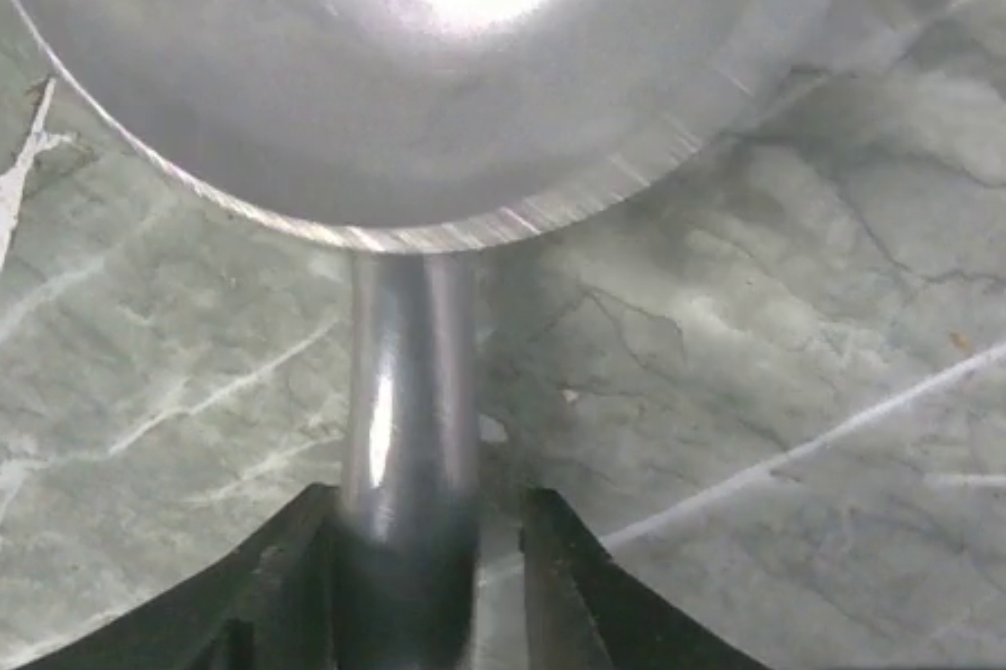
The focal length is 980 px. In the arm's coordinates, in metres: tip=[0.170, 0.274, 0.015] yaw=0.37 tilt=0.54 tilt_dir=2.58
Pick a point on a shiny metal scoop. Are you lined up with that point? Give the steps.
Shiny metal scoop: at (420, 45)
Spot straight below the gripper: (430, 509)
Error right in the image ≈ 0.002 m
Error up in the image ≈ 0.068 m
Image right, in the arm's axes = (cos(yaw), sin(yaw)) = (cos(0.37), sin(0.37)) = (0.932, 0.362)
Image up, in the arm's axes = (-sin(yaw), cos(yaw)) = (-0.362, 0.932)
Move = error right * image right + error up * image up = 0.002 * (0.932, 0.362) + 0.068 * (-0.362, 0.932) = (-0.023, 0.064) m
Target = tip + move = (0.170, 0.274) + (-0.023, 0.064) = (0.147, 0.338) m
Distance to move = sqrt((-0.023)^2 + 0.064^2) = 0.068 m
Lined up (within 0.02 m)? 0.068 >= 0.02, so no
